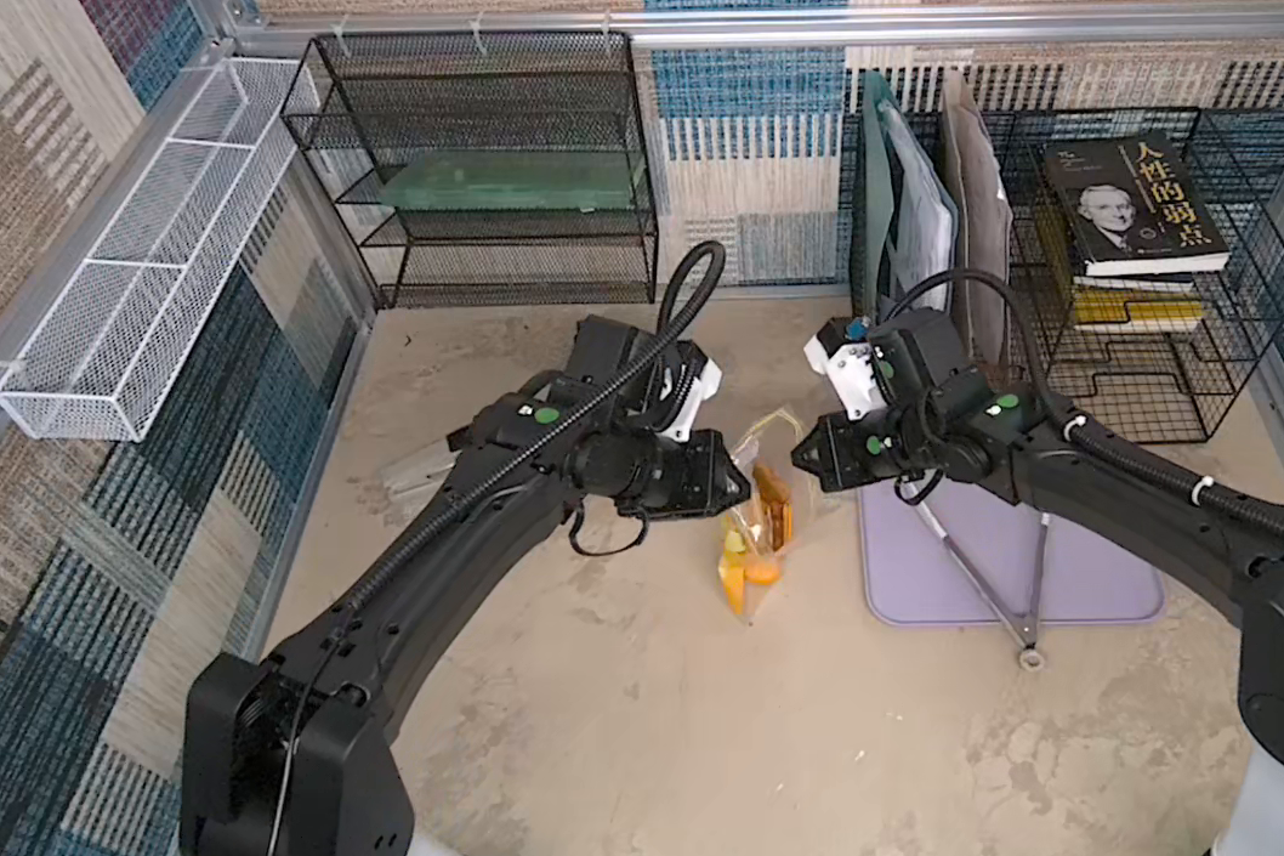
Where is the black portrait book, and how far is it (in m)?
(1131, 208), 0.996 m
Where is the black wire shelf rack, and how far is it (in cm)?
(469, 169), 98.8 cm
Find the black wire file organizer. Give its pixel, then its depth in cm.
(1172, 244), 95.4 cm
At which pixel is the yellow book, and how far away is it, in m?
(1124, 304), 0.923 m
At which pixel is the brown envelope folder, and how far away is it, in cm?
(978, 239), 102.4 cm
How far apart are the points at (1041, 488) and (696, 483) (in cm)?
26.2
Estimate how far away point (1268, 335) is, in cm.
125.4
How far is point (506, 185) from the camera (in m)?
0.956
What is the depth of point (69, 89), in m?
0.750
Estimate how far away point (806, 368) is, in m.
0.820
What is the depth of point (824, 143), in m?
1.106
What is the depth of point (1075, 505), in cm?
60.4
